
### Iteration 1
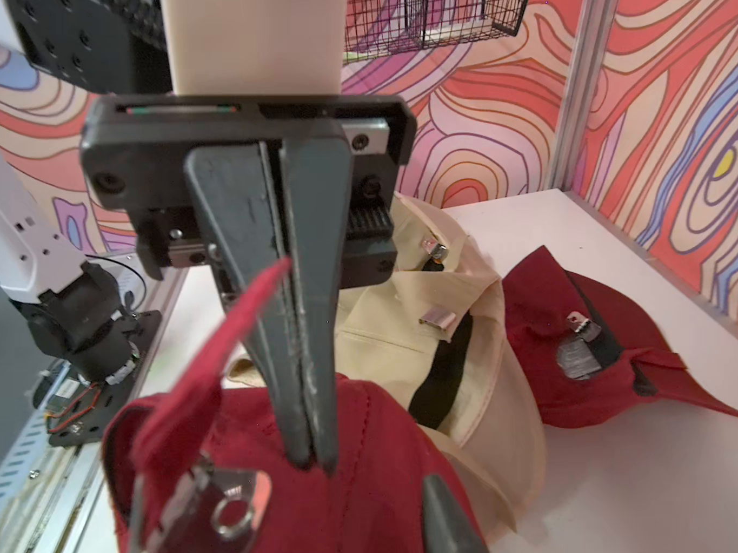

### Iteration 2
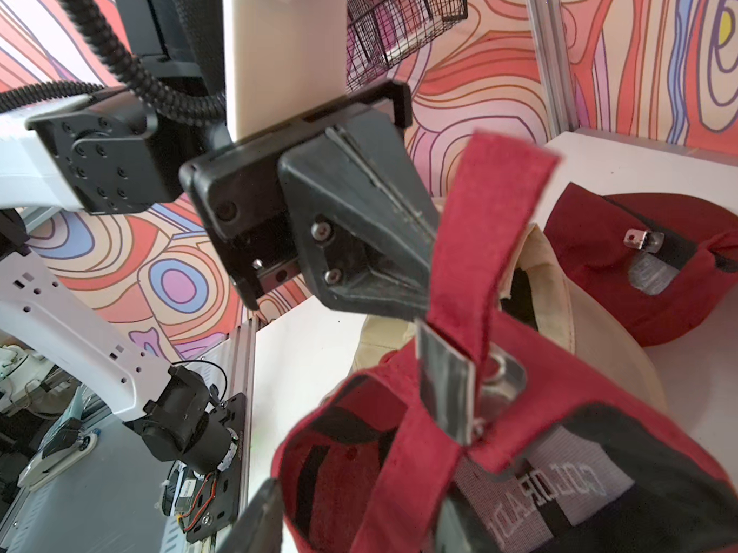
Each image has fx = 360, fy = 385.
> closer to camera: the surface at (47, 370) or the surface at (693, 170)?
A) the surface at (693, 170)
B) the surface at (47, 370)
A) the surface at (693, 170)
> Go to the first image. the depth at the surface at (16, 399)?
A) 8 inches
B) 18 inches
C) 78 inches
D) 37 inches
B) 18 inches
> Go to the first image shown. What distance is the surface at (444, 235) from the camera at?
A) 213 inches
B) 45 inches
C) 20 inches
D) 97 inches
C) 20 inches
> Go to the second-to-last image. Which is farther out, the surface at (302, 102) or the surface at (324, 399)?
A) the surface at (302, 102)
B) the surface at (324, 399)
A) the surface at (302, 102)
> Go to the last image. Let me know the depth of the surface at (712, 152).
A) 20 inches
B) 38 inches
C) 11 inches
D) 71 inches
A) 20 inches
